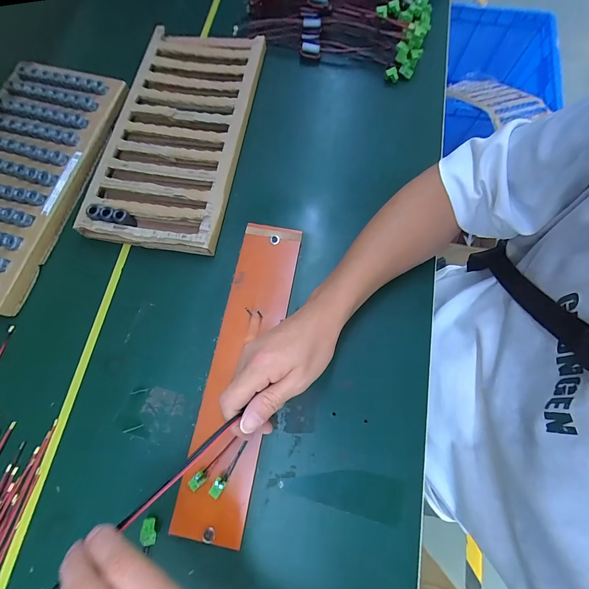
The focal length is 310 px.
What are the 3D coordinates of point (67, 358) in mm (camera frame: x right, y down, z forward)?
(-281, 80, 385)

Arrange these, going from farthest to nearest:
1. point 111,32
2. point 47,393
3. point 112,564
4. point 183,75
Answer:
point 111,32 → point 183,75 → point 47,393 → point 112,564

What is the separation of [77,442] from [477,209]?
49.5cm

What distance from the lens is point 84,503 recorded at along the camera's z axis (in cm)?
31.9

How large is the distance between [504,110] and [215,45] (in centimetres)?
71.0

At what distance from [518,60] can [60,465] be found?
4.684ft

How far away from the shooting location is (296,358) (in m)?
0.275

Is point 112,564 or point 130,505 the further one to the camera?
point 130,505

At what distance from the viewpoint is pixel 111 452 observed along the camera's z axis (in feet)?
1.102

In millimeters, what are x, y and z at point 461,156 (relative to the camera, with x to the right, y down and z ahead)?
(178, -148, 333)

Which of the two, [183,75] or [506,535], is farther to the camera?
[183,75]

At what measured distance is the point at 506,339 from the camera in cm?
29.8

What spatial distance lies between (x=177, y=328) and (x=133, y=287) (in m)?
0.079

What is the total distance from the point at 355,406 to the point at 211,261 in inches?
9.77

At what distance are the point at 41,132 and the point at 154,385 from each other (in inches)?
15.08

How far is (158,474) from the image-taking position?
12.85 inches

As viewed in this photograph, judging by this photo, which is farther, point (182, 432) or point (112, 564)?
point (182, 432)

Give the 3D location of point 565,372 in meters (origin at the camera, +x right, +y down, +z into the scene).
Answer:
(0.195, 0.056, 0.224)

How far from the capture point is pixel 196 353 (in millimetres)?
366

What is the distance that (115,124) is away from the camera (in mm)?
453

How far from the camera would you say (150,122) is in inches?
17.44

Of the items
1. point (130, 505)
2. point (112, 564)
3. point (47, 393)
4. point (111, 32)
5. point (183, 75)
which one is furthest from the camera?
point (111, 32)

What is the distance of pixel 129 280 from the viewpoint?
1.287 ft
